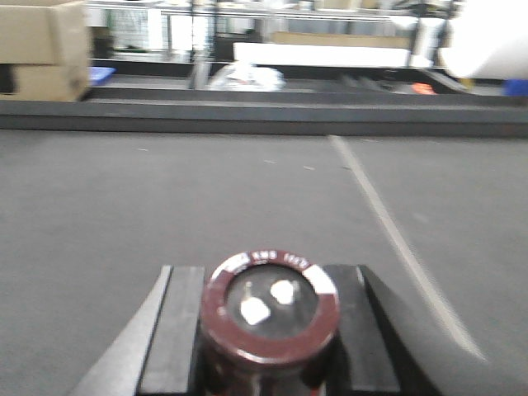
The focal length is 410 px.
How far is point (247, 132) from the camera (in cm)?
109.7
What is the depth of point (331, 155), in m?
1.001
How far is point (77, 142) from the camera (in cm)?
100.6
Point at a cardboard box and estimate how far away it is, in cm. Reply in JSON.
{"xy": [44, 49], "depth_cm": 100.7}
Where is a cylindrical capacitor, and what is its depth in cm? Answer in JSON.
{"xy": [270, 313], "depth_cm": 9.0}
